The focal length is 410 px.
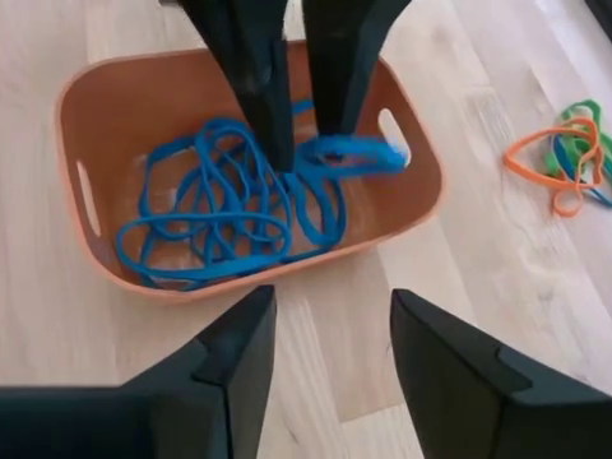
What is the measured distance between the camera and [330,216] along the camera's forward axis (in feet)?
0.750

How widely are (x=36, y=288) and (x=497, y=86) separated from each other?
33.1 centimetres

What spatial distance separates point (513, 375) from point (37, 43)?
28.1cm

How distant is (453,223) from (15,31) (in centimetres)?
28.0

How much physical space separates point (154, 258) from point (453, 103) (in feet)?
0.756

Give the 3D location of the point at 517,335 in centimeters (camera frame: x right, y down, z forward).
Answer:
(12.0, 6.0, 23.5)

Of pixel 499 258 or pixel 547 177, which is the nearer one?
pixel 499 258

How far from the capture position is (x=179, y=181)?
21.5 cm

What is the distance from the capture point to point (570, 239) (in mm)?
276

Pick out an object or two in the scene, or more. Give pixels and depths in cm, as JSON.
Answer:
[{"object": "orange basket", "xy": [106, 94], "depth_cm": 17.5}]

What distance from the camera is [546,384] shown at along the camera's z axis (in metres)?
0.061

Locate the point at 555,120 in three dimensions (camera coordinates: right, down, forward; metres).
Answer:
(0.192, -0.084, 0.320)

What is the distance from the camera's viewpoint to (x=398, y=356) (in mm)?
98

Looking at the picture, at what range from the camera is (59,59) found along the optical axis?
0.232 m

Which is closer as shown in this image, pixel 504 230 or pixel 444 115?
pixel 504 230

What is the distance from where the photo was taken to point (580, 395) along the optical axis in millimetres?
57

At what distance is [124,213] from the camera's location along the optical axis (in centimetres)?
20.1

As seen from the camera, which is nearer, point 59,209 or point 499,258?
point 59,209
